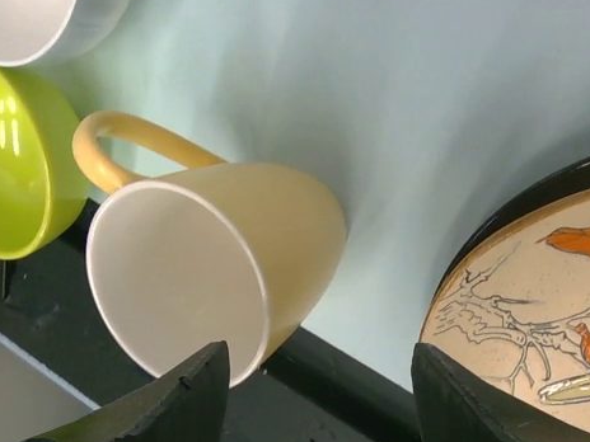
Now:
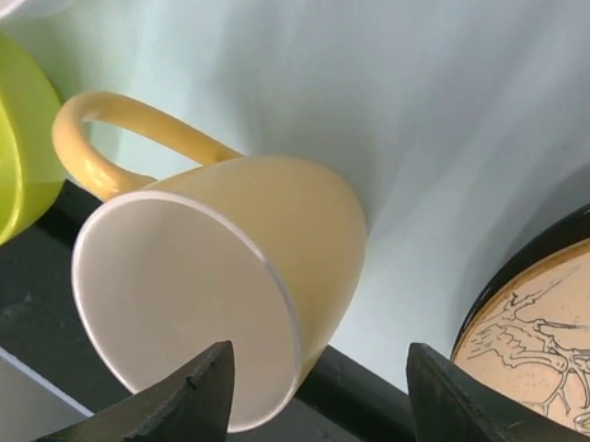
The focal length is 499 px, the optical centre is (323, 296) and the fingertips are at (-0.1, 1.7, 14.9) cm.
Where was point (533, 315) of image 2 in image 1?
[488, 292]
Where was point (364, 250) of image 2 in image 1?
[342, 244]
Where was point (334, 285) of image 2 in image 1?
[310, 268]
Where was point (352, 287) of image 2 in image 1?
[330, 274]
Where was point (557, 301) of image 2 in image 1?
[508, 277]
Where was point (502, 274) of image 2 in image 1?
[458, 256]
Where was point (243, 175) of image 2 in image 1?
[232, 175]
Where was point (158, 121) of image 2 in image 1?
[162, 136]
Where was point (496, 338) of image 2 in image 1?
[458, 315]
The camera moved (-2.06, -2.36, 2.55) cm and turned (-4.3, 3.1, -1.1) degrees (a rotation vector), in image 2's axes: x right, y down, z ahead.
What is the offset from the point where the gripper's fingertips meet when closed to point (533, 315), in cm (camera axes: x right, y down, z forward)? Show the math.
Match in image 1: (488, 292)
Lens distortion: small
Corrected for the turn = (488, 292) rotated by (4.3, -3.1, 1.1) degrees = (459, 258)
Parallax in x = 459 − 533 = -74 px
Pixels from centre = 459 − 323 = 136 px
Depth = (focal length × move right − pixels from centre × move ahead) ÷ parallax = (499 × (-2.06) − 136 × 2.55) ÷ (-74) = (-1027.94 − 346.8) ÷ (-74) = -1374.74 ÷ (-74) = 18.6 cm
Right of the camera = (x − centre x) × depth ÷ focal length = (533 − 323) × 18.6 ÷ 499 = 7.8 cm
Down from the camera = (y − centre y) × depth ÷ focal length = (315 − 296) × 18.6 ÷ 499 = 0.7 cm
Offset = (right, down, depth) − fingertips = (7.8, 0.7, 18.6) − (-0.1, 1.7, 14.9) = (7.9, -1.0, 3.7) cm
If I closed now, would that point be between the fingertips? no
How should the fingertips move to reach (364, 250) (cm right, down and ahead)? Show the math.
Match in image 1: (342, 244)
Lens distortion: small
Corrected for the turn = (342, 244) rotated by (4.3, -3.1, 1.1) degrees = (316, 206)
Parallax in x = 316 − 364 = -48 px
Pixels from centre = 316 − 323 = -7 px
Depth = (focal length × move right − pixels from centre × move ahead) ÷ parallax = (499 × (-2.06) − (-7) × 2.55) ÷ (-48) = (-1027.94 − (-17.85)) ÷ (-48) = -1010.09 ÷ (-48) = 21.0 cm
Right of the camera = (x − centre x) × depth ÷ focal length = (364 − 323) × 21.0 ÷ 499 = 1.7 cm
Down from the camera = (y − centre y) × depth ÷ focal length = (250 − 296) × 21.0 ÷ 499 = -1.9 cm
Offset = (right, down, depth) − fingertips = (1.7, -1.9, 21.0) − (-0.1, 1.7, 14.9) = (1.8, -3.6, 6.1) cm
If I closed now, would that point be between the fingertips? no
